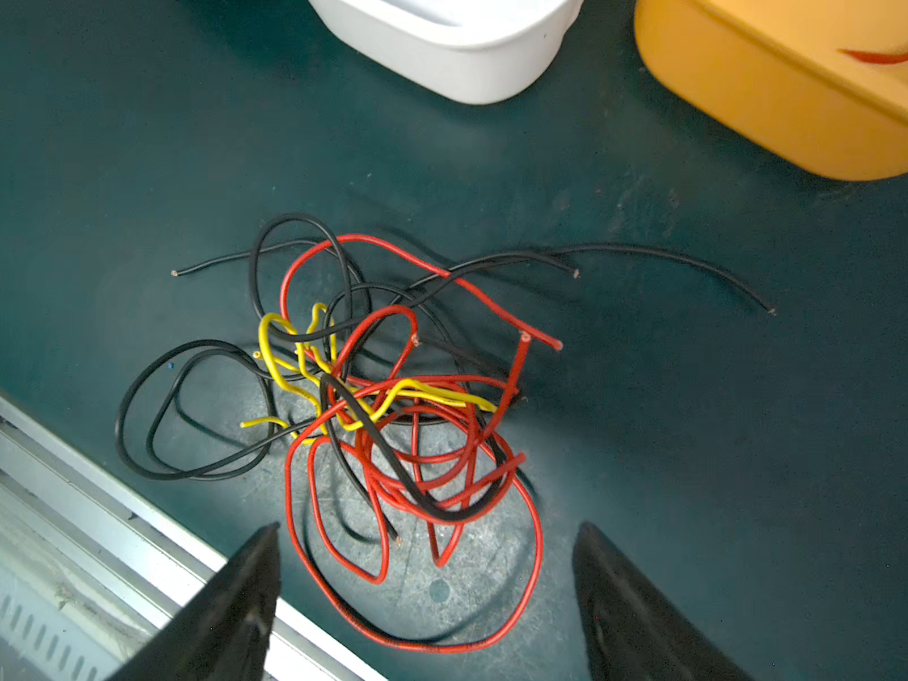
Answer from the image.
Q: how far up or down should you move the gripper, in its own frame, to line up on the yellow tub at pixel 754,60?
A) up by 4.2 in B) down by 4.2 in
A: A
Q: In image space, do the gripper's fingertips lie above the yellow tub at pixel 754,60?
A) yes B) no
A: B
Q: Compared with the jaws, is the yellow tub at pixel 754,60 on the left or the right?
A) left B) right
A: B
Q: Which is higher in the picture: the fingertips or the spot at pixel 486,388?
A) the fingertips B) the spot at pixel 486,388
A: B
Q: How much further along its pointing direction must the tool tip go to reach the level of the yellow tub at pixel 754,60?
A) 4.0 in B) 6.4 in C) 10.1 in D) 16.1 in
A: A
